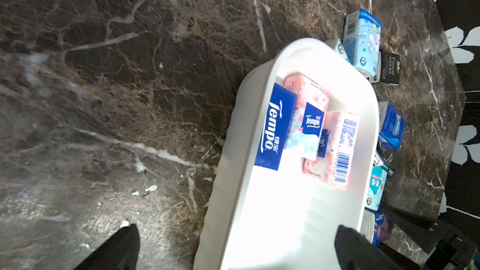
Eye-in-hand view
* **the blue pack at (x=284, y=98) lateral offset from jaws:** Right by 0.039 metres
* **the barcode at (x=343, y=157) lateral offset from jaws:** Right by 0.105 metres
* **the light-blue pack at (x=362, y=26) lateral offset from jaws:** Right by 0.159 metres
* **the light-blue pack at (x=362, y=26) depth estimate:** 0.254 metres
